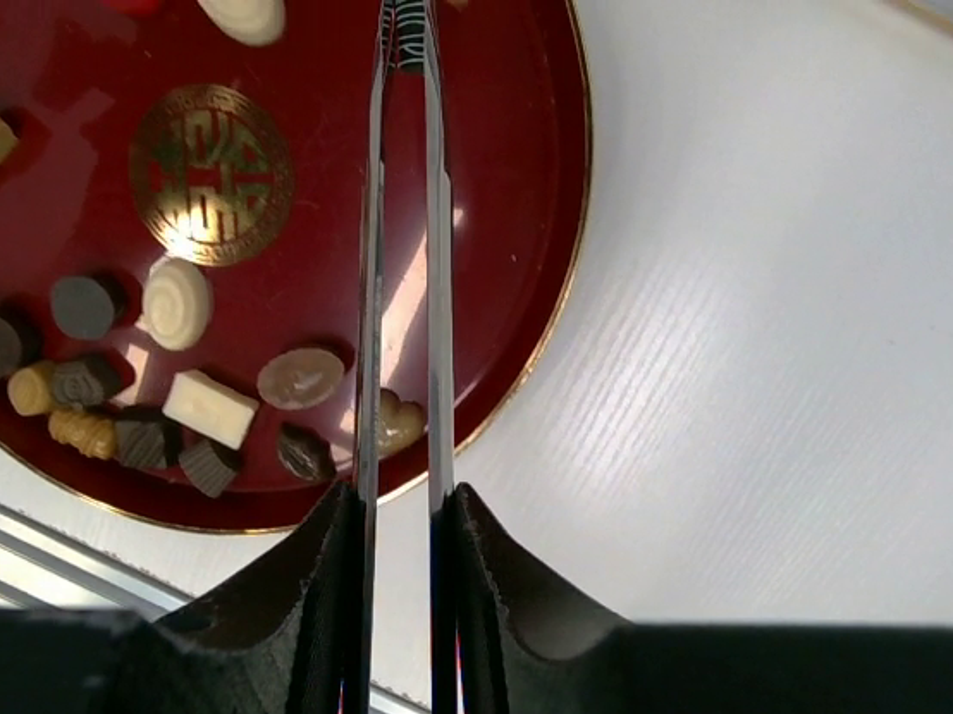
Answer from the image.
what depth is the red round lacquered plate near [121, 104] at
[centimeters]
Somewhere near 27.0cm.
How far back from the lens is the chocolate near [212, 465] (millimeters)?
Around 298mm.
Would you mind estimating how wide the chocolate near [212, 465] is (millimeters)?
My estimate is 23mm.
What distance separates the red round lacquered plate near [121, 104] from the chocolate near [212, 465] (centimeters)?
Close to 15.3cm.
